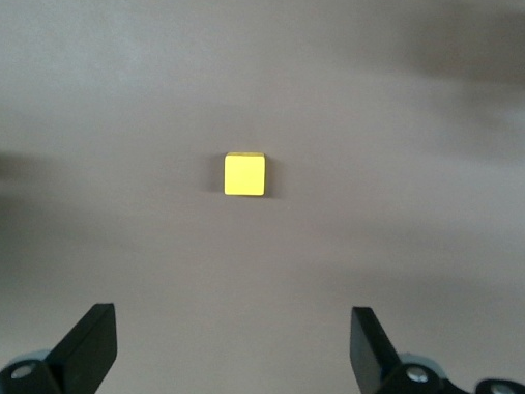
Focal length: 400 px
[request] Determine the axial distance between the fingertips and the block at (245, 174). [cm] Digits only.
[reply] 33.7
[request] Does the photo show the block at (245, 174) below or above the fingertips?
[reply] above
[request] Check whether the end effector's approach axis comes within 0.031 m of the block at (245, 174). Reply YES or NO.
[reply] YES
